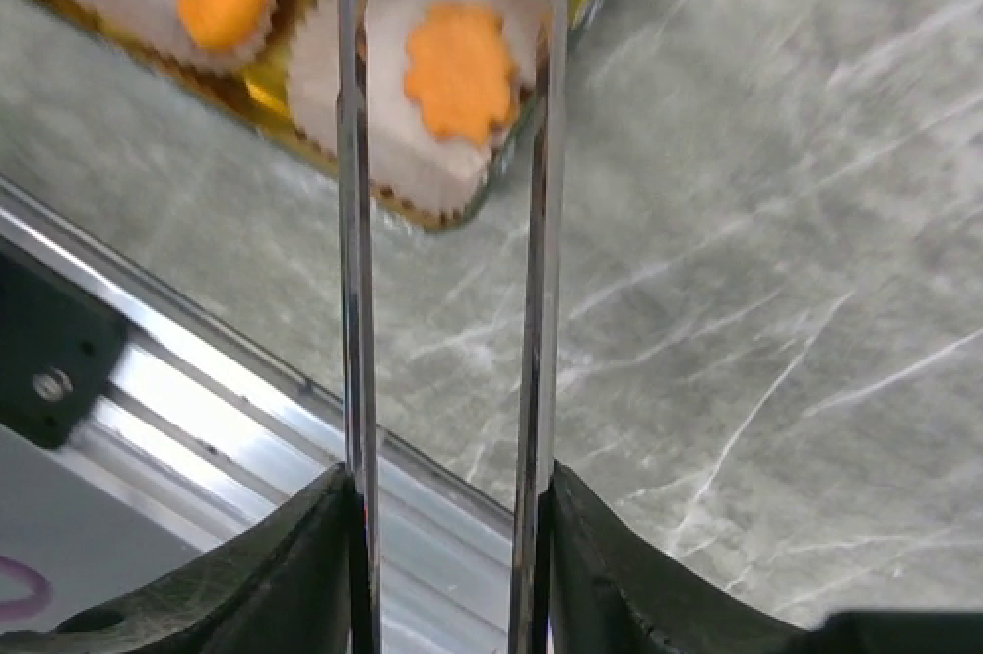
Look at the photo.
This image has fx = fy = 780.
1. Which side of the image centre is crowded by the tray @ (255, 91), right or left? Answer in JSON.
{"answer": "left"}
2. Would a gripper entering from the left border of the photo reach the tray @ (255, 91) sooner than one entering from the right border? Answer in JSON.
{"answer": "yes"}
